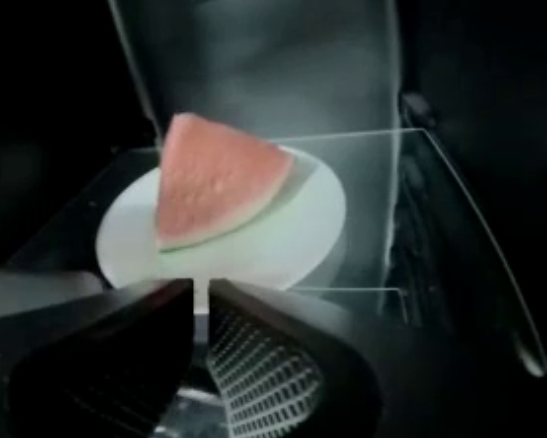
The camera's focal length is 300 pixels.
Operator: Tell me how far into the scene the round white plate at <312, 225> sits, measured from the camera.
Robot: 16.4 cm
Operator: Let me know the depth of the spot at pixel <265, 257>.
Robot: 15.5 cm
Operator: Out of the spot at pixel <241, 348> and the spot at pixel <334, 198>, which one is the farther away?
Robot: the spot at pixel <334, 198>
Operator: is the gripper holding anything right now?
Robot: no, nothing between the fingers
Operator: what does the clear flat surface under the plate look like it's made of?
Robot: glass or clear plastic
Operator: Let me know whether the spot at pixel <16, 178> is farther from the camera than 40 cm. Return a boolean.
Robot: false
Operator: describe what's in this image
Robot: A wedge of what looks like watermelon sits on a round white plate on a clear surface in a dark space, with the black gripper fingers in the foreground.
